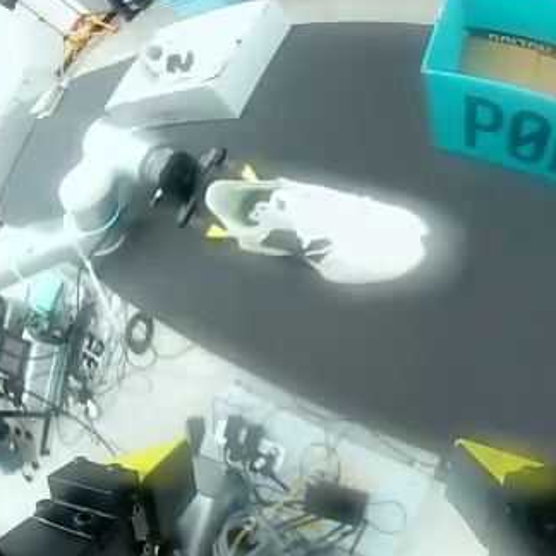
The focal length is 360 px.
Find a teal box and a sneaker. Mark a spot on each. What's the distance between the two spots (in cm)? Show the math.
Teal box: pixel (512, 126), depth: about 35.0 cm
Sneaker: pixel (359, 241), depth: about 42.1 cm
Difference in the image plane: about 23.0 cm
Depth difference = 42.1 - 35.0 = 7.1 cm
Distance = sqrt(difference in the image plane^2 + depth difference^2) = sqrt(23.0^2 + 7.1^2) = 24.1 cm
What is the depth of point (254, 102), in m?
0.603
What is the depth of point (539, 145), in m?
0.355
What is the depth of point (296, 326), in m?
0.495
